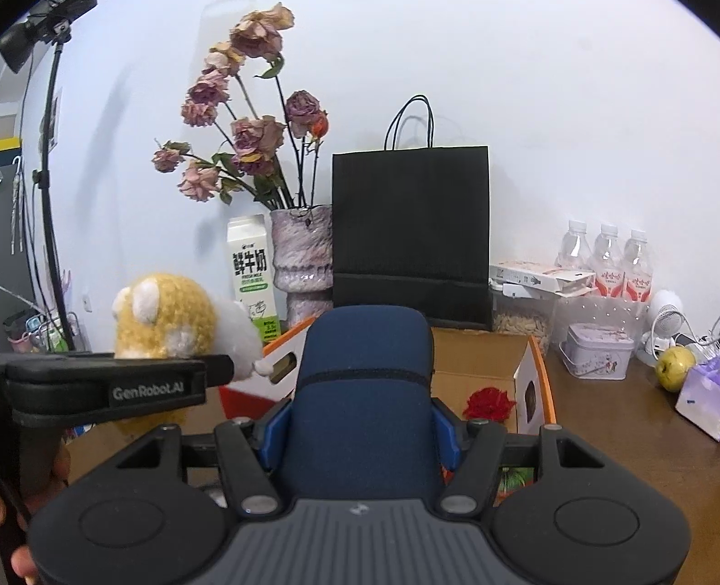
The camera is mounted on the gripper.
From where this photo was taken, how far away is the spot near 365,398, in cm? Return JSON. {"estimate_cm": 12}
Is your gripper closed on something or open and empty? Closed on a dark blue object
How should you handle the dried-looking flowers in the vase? Gently, without crushing the petals
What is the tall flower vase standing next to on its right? A black paper bag
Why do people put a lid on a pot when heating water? To keep heat in so it boils sooner
